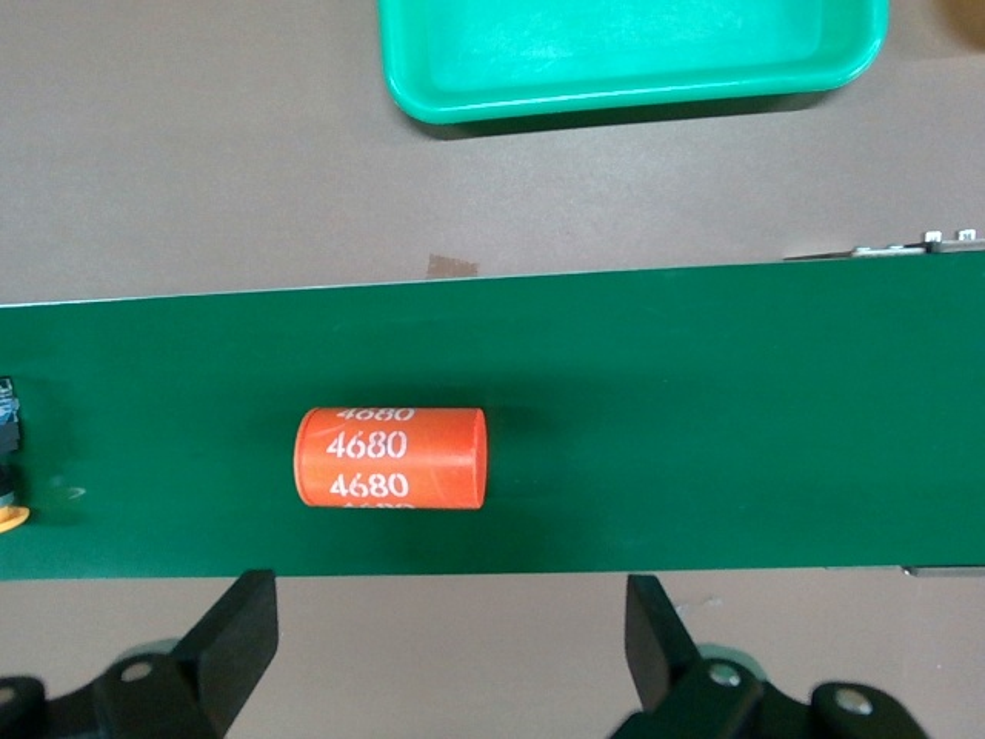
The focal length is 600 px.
I'm curious how long the orange cylinder at (360, 458) is. Reply in plain English.
=> The object referred to as the orange cylinder at (360, 458) is roughly 8.2 centimeters long.
open gripper how much for the orange cylinder at (360, 458)? Reply in plain English.
=> Measured across, the orange cylinder at (360, 458) comes to 4.2 centimeters.
depth of the orange cylinder at (360, 458)
Reply in plain English.
=> In camera coordinates, the orange cylinder at (360, 458) has a depth of 25.0 centimeters.
